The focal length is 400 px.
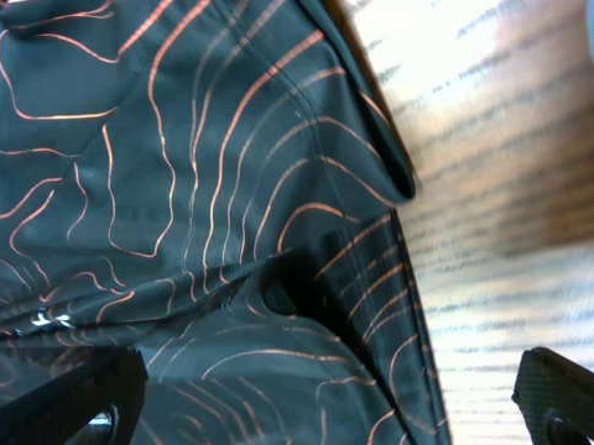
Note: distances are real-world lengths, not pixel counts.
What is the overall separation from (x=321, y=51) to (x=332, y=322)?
96mm

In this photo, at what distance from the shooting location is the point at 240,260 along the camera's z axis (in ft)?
0.511

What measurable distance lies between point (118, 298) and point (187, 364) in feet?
0.175

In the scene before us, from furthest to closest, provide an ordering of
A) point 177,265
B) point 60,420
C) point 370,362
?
1. point 177,265
2. point 370,362
3. point 60,420

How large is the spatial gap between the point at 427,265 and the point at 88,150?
141 mm

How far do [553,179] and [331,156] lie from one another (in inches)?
2.34

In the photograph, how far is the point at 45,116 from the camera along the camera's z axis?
173 millimetres

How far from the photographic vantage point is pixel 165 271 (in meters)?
0.184

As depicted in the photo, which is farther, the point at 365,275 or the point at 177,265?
the point at 177,265

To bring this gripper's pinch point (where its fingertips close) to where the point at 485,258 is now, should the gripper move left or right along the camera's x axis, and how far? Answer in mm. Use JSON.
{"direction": "right", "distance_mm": 49}

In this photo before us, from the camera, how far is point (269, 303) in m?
0.136

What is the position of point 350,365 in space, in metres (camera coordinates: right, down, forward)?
(0.021, 0.055, 0.153)

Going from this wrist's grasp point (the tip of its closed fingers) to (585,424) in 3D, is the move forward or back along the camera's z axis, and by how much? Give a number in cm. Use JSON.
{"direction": "back", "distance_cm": 2.7}

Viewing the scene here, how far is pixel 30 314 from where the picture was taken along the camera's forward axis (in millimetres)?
258

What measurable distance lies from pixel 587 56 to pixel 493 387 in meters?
0.106

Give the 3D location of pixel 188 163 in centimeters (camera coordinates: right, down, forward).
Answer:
(-3.9, -2.2, 15.2)

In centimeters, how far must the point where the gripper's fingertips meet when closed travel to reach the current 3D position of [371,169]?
5.1

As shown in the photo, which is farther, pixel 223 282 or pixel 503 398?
pixel 223 282

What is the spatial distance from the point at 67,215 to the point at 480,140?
18.7 centimetres

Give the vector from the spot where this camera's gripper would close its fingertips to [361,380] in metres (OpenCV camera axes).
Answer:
(0.018, 0.027, 0.061)

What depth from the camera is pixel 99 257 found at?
20.2 centimetres

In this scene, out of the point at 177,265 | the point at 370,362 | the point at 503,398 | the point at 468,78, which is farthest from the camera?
the point at 177,265

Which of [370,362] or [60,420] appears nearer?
[60,420]

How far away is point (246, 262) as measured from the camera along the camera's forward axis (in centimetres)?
15.8

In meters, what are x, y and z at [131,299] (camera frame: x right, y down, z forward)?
(-0.082, 0.039, 0.208)

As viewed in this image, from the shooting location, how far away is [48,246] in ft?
0.727

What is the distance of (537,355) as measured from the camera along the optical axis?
84 millimetres
